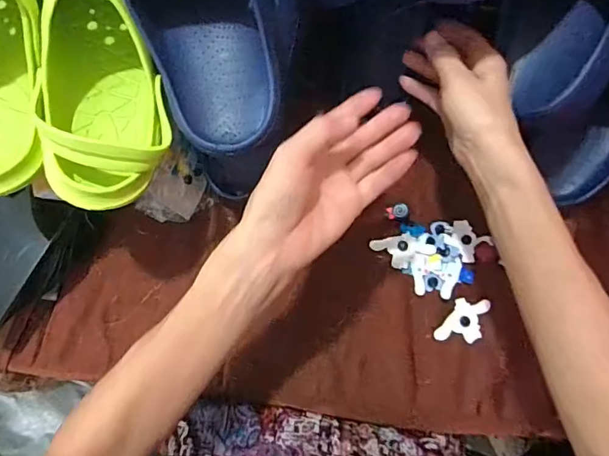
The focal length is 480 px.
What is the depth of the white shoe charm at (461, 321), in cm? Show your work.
Opposite edges: (433, 337), (490, 303)
True size ≈ 6.7 cm
Apparent size = √((490 - 433)² + (337 - 303)²) = 66 px
Depth = focal length · true size / apparent size = 480 · 6.7 / 66 = 48.7 cm
